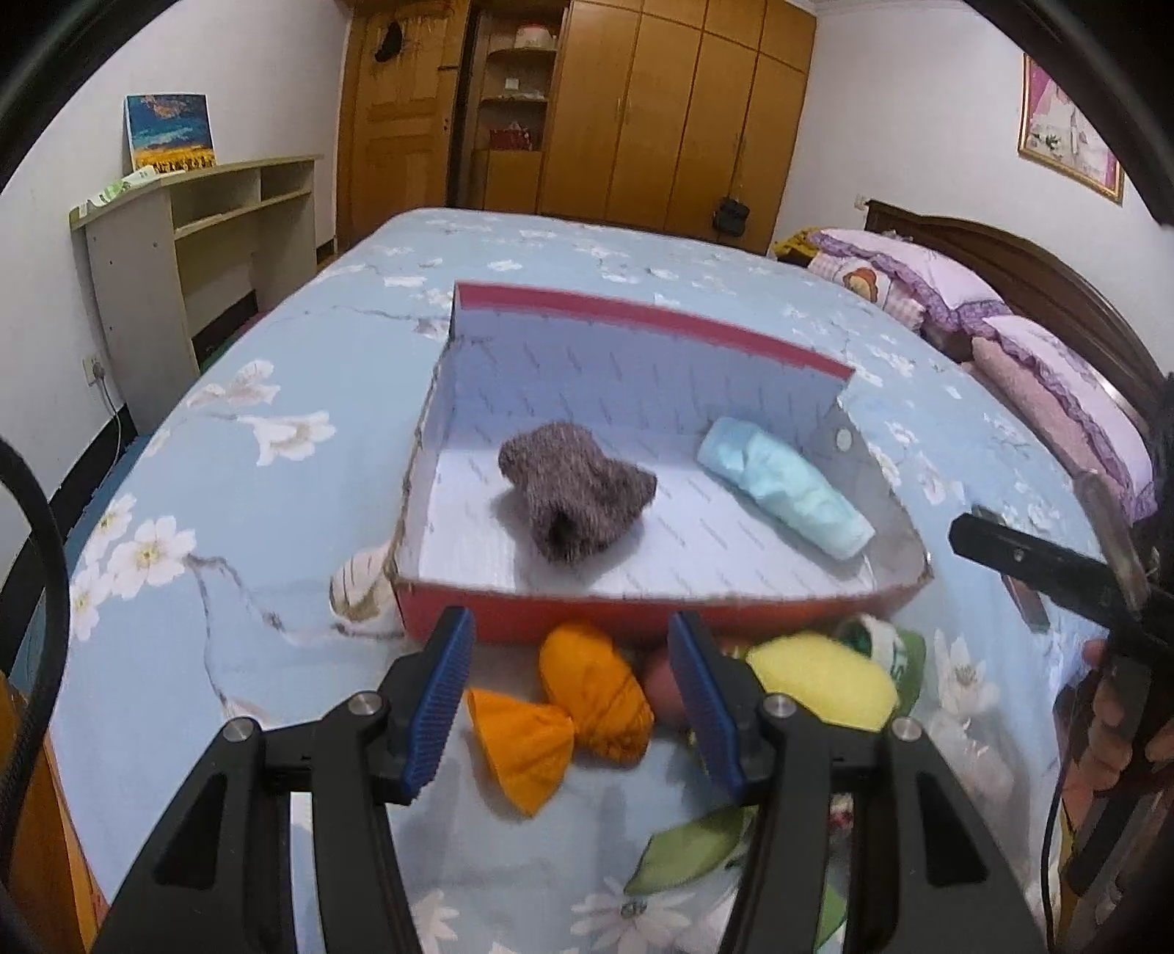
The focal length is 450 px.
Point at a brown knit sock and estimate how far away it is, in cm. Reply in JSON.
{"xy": [573, 489], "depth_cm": 19.5}
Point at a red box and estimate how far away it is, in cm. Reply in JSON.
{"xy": [646, 621], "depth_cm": 16.6}
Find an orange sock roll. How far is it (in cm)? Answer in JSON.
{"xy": [588, 698], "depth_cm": 15.0}
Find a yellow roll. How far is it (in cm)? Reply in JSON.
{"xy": [822, 679], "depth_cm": 13.5}
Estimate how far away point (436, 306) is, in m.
0.445
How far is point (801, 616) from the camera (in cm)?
17.6
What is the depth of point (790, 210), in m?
2.282
